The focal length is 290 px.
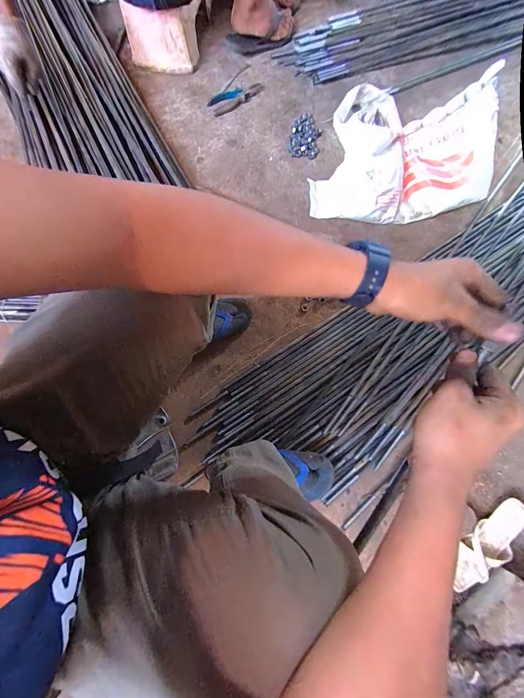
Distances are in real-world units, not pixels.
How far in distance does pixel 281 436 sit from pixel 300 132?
0.87 metres

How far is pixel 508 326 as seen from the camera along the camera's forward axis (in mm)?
234

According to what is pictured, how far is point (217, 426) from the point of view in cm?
68.8

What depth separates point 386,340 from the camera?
28.83 inches

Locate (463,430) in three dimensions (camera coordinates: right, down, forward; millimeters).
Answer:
(154, 63, 223)

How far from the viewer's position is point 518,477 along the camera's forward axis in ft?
2.30

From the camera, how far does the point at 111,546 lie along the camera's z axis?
0.30 m

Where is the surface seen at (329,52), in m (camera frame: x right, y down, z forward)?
(0.210, -0.929, 0.907)

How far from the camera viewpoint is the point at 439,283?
24.5 cm

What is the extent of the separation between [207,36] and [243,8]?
17.4 centimetres

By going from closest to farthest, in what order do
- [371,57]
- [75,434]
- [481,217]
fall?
1. [75,434]
2. [481,217]
3. [371,57]

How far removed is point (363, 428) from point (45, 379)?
0.62 meters

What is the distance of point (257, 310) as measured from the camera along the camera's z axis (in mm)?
759

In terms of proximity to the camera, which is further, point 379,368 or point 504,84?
point 504,84

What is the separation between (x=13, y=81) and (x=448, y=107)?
3.497 feet

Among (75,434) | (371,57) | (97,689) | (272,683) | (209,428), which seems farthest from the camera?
(371,57)

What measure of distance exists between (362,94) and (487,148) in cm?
34.7

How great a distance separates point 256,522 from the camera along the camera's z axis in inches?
9.82

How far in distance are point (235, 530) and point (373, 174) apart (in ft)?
2.64

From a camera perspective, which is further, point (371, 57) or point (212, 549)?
point (371, 57)

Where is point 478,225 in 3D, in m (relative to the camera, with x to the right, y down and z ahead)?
(0.619, -0.354, 0.830)

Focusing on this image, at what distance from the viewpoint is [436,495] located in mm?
210

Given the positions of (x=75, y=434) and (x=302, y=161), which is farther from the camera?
(x=302, y=161)
